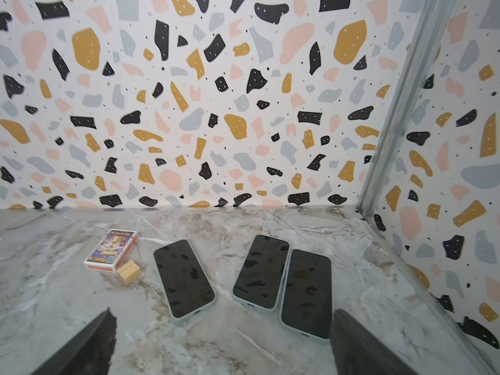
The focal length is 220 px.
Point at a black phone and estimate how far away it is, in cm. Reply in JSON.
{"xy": [190, 294], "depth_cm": 35.5}
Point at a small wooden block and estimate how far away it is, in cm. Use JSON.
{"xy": [128, 270], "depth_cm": 39.2}
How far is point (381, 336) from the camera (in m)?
0.307
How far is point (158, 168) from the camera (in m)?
0.547
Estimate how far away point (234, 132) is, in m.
0.502
